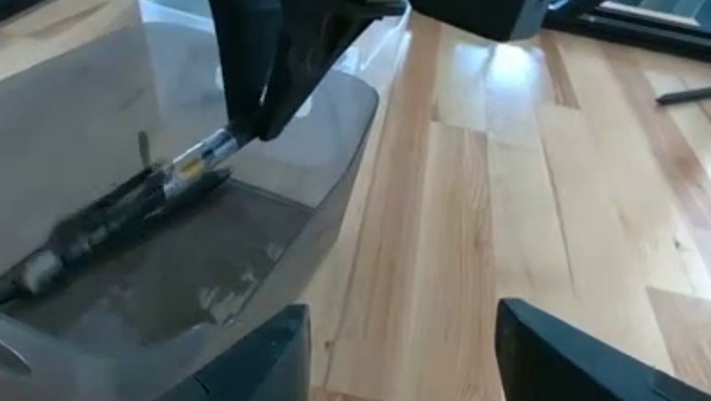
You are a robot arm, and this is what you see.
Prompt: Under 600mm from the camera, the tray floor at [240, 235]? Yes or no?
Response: yes

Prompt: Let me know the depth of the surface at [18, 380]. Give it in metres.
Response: 0.168m

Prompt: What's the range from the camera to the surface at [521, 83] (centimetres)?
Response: 53.9cm

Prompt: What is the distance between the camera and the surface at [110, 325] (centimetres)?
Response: 24.3cm

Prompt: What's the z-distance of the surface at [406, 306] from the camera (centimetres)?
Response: 28.2cm

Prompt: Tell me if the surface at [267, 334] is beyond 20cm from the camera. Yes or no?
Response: no

